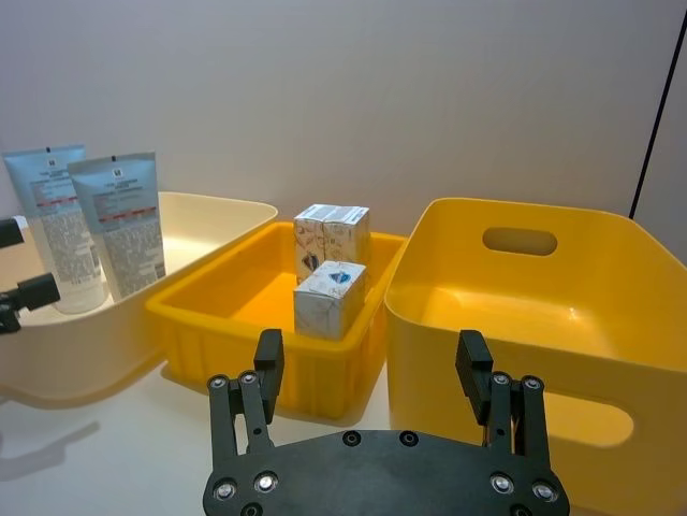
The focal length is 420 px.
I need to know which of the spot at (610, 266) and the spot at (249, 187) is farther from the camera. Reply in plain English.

My answer is the spot at (249, 187).

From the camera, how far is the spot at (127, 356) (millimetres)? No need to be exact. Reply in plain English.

Depth: 348 mm.

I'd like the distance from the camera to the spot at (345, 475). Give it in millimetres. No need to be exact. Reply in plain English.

It's about 108 mm away.

